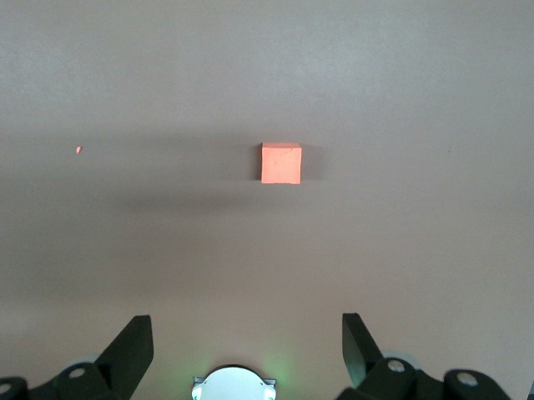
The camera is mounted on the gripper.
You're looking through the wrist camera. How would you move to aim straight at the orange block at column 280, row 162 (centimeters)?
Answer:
Just 3.3cm right and 7.9cm up.
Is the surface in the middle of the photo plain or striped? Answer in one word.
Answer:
Plain
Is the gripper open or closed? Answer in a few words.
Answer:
It is open
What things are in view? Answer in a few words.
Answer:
Orange block, tiny orange bit, black gripper fingers, pale rounded part
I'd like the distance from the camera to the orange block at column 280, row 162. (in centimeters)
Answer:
Roughly 51.7cm.
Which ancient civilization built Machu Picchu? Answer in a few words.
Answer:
The Inca
